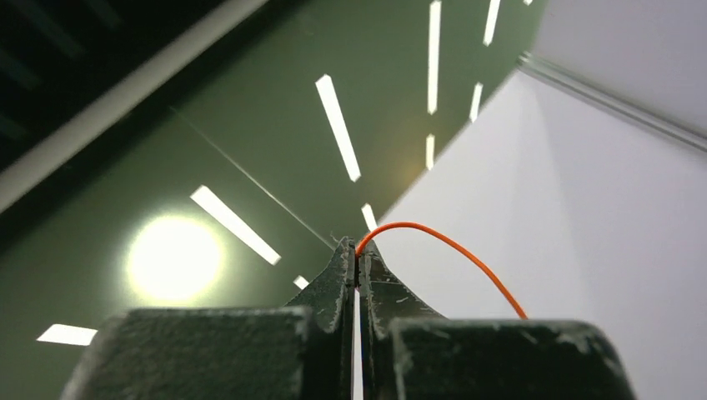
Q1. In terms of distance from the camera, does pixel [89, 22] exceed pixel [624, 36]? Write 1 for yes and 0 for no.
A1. 1

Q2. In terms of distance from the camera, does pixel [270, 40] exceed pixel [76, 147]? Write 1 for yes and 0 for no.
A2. 1

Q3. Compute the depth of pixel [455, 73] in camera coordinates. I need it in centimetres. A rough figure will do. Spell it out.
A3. One hundred twenty-five centimetres.

